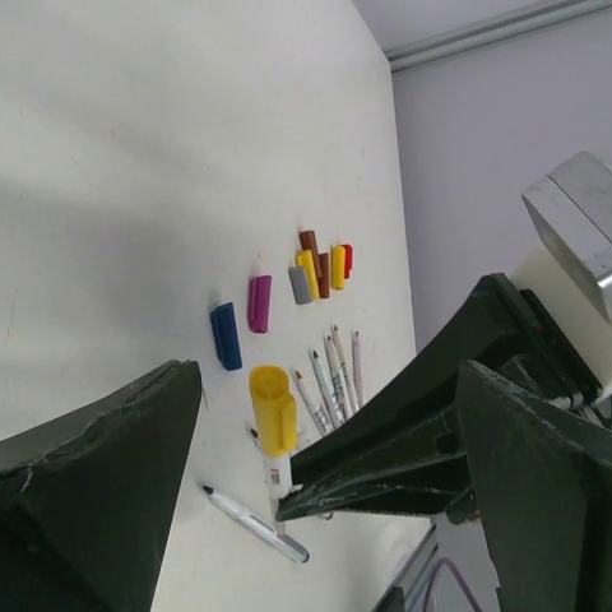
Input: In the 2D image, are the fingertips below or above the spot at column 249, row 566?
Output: In the 2D image, the fingertips are above the spot at column 249, row 566.
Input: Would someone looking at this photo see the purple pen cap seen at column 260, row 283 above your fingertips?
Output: Yes.
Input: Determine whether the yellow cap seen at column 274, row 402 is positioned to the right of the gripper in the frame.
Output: No
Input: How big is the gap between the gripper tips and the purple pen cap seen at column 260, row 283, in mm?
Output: It's 209 mm.
